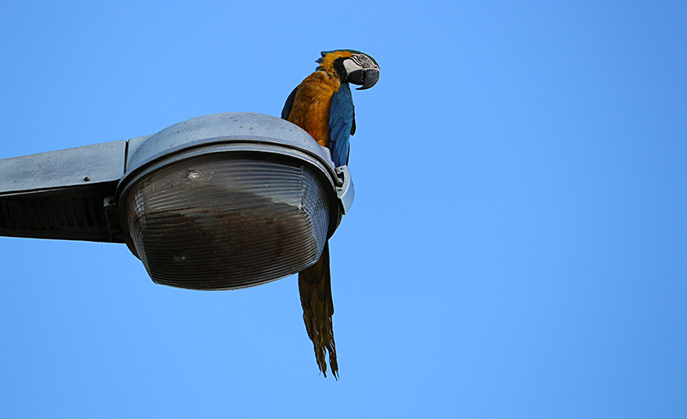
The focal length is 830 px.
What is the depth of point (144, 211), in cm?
107.1
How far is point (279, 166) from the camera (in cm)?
108.8
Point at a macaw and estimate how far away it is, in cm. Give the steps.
Location: (335, 135)
Endpoints: (325, 376), (338, 50)
Span in the image = sqrt((338 - 325)^2 + (376 - 50)^2) = 326 px
Physical span ≈ 79.0 cm
Depth = focal length * physical span / span in the image = 830 * 79.0 / 326 = 201.1 cm
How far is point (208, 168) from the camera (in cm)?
106.7
